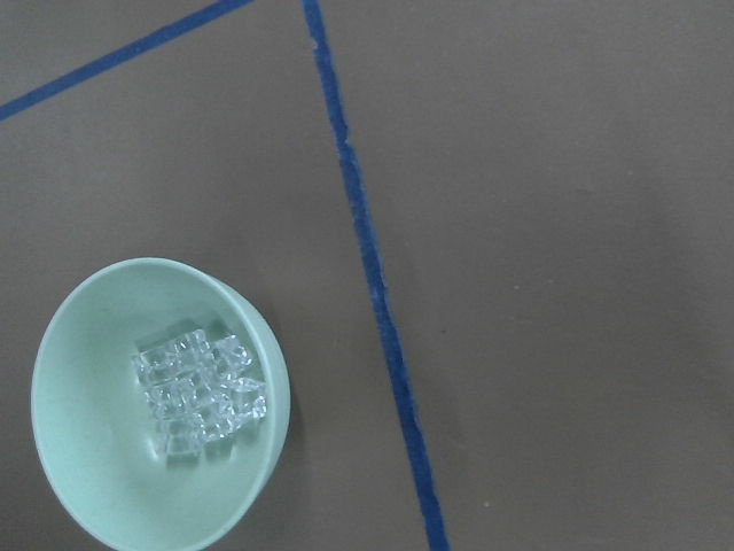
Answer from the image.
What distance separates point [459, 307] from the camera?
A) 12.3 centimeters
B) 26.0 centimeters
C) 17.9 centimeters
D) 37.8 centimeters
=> B) 26.0 centimeters
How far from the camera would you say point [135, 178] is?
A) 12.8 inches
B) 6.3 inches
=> A) 12.8 inches
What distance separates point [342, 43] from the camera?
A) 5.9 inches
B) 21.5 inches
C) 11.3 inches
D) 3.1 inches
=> C) 11.3 inches
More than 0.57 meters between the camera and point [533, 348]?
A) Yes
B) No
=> B) No
